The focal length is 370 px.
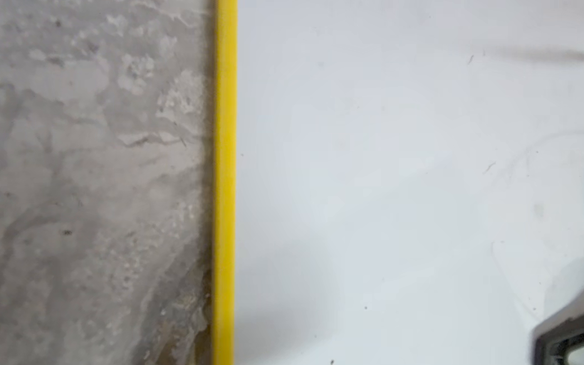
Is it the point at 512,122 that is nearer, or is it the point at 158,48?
the point at 158,48

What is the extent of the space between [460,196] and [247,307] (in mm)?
101

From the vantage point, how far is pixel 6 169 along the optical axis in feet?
0.25

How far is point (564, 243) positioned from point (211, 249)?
178mm

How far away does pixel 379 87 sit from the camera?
144mm

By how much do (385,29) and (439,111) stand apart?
3.6 centimetres

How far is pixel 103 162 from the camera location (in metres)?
0.09

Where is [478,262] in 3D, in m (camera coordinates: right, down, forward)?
(0.082, 0.033, 0.158)

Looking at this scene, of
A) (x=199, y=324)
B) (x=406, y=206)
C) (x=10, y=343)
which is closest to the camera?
(x=10, y=343)

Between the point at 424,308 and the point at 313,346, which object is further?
the point at 424,308

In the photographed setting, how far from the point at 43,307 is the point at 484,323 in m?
0.16

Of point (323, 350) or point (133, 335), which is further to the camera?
point (323, 350)

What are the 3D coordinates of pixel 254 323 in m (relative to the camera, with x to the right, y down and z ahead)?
(-0.011, 0.040, 0.108)

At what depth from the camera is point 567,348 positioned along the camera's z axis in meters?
0.17

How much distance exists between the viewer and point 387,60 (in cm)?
14.7

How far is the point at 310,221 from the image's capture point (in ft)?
0.41

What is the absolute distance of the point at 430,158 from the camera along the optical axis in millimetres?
149

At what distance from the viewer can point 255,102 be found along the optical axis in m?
0.12

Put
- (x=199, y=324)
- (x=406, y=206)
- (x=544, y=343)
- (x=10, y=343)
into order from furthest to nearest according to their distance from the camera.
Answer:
(x=544, y=343)
(x=406, y=206)
(x=199, y=324)
(x=10, y=343)

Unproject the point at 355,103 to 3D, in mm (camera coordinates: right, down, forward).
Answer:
(23, -25, 138)

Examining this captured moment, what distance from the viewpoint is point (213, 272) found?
107 millimetres

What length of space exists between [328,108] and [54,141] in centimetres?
8.2
